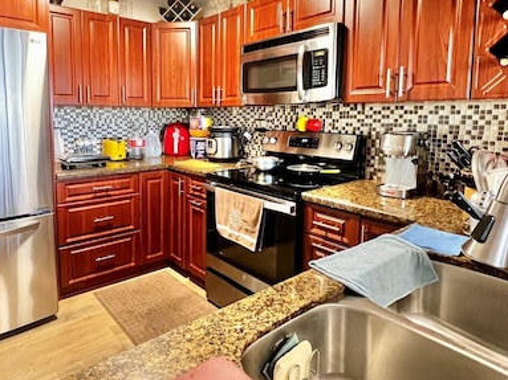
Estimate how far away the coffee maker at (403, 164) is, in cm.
177.2
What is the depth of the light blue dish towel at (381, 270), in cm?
84.3
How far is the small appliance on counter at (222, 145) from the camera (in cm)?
298.8
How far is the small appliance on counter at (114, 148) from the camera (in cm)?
305.5
